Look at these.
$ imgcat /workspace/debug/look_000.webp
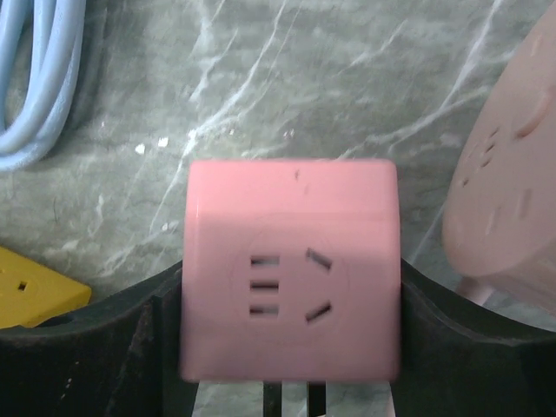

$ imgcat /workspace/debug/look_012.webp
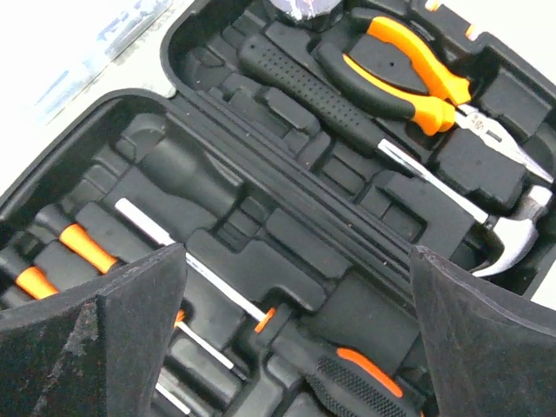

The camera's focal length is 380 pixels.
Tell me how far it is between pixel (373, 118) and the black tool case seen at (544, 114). Roughly 4.1 inches.
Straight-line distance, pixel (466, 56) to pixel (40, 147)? Roughly 10.7 inches.
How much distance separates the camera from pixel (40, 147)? Roughly 9.8 inches.
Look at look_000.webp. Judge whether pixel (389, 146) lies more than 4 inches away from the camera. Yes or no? Yes.
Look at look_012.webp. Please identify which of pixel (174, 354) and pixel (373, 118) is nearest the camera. Pixel (174, 354).
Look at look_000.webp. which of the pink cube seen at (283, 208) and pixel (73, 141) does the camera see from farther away Pixel (73, 141).
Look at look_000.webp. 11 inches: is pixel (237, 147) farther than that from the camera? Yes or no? No.
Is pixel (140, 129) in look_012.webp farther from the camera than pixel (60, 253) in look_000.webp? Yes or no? Yes.
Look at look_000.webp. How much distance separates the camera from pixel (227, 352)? Roughly 4.0 inches.
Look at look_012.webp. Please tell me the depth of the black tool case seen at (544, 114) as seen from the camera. Roughly 8.5 inches.
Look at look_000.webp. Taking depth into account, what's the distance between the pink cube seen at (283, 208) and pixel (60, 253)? Roughly 5.1 inches.
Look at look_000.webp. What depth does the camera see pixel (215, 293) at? Roughly 4.1 inches.
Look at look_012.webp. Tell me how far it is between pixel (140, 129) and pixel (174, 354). Roughly 5.3 inches.
